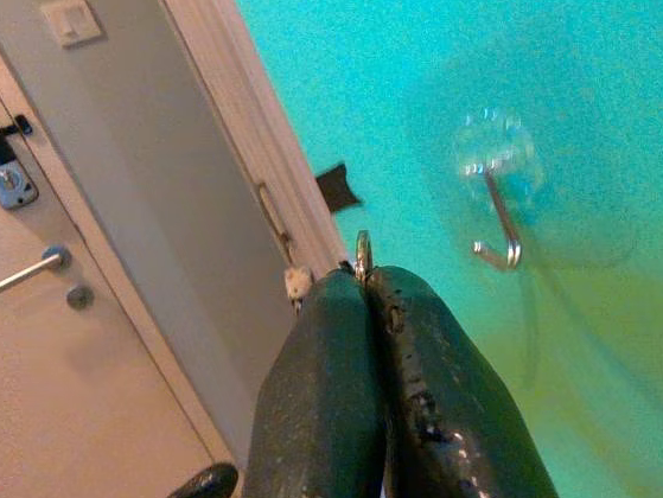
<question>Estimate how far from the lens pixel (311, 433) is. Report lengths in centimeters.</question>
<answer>About 5.6 centimeters</answer>
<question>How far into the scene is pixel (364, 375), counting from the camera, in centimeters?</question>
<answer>About 6.4 centimeters</answer>
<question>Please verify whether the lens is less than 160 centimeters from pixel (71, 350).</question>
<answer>Yes</answer>
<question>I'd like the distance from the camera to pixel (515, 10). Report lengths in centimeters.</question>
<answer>About 9.9 centimeters</answer>
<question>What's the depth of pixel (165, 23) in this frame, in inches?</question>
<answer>About 31.5 inches</answer>
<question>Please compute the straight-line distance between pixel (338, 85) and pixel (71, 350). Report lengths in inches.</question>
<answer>About 33.8 inches</answer>
